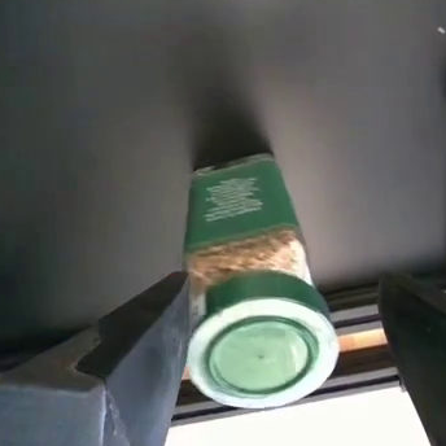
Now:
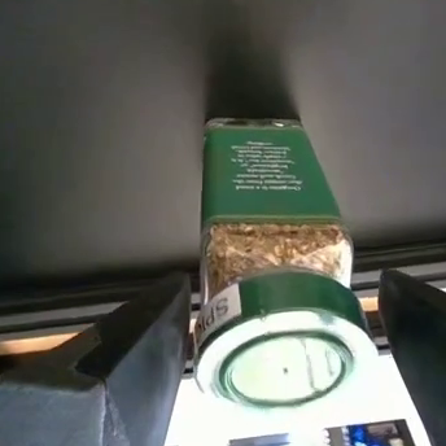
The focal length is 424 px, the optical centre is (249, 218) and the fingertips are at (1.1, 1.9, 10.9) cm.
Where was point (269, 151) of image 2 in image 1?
[238, 184]
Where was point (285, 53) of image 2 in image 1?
[258, 103]
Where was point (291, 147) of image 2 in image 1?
[258, 177]
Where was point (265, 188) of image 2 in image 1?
[231, 215]
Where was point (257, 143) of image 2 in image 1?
[229, 180]
